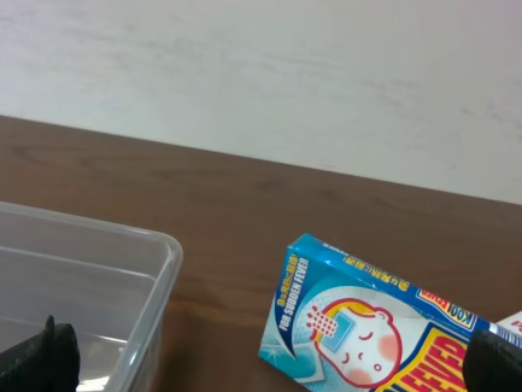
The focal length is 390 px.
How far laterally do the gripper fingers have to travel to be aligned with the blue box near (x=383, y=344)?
Right 6.7 centimeters.

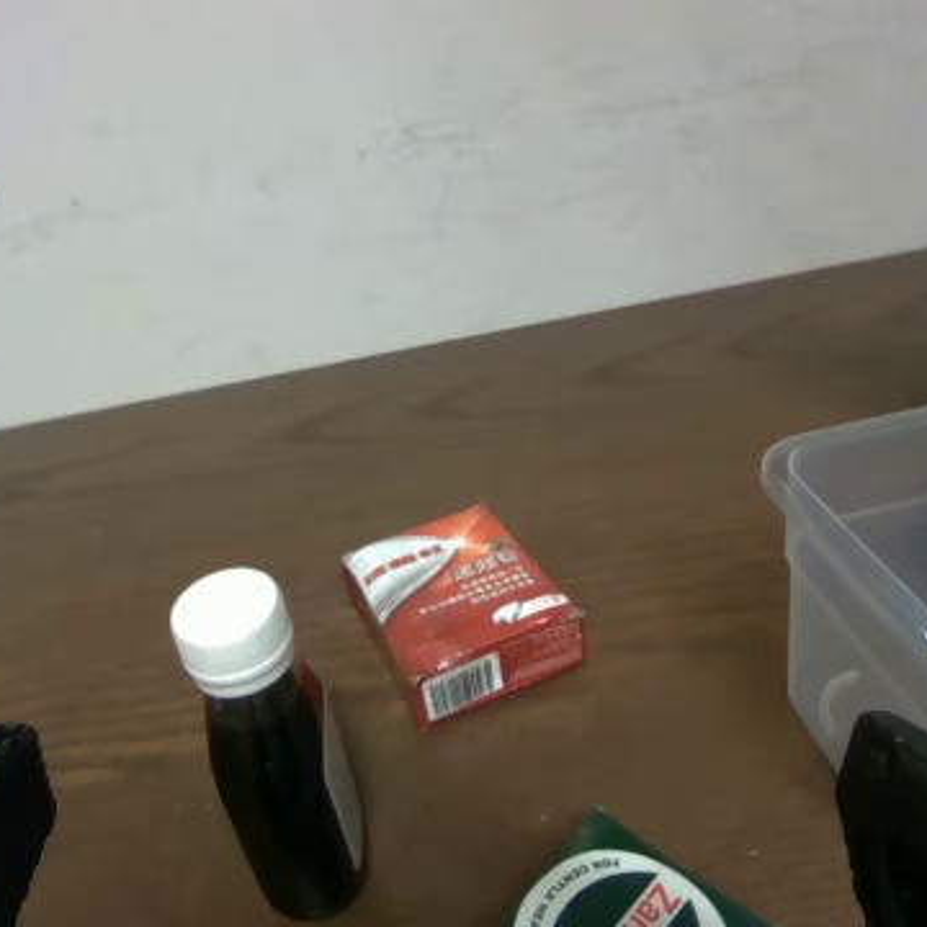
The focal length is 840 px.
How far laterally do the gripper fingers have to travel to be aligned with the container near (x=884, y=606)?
Right 11.7 centimeters.

